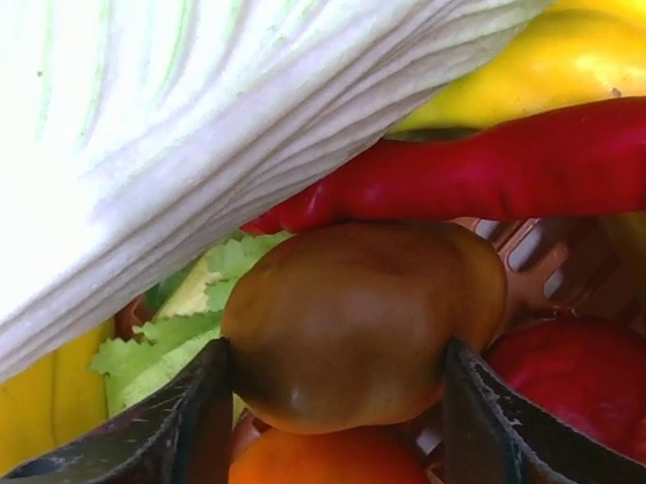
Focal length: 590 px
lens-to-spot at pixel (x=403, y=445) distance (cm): 18.4
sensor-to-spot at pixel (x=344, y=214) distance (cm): 14.6
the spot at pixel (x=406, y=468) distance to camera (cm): 17.1
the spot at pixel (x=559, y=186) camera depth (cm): 11.3
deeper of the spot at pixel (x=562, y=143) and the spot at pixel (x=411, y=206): spot at pixel (x=411, y=206)
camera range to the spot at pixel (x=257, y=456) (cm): 17.5
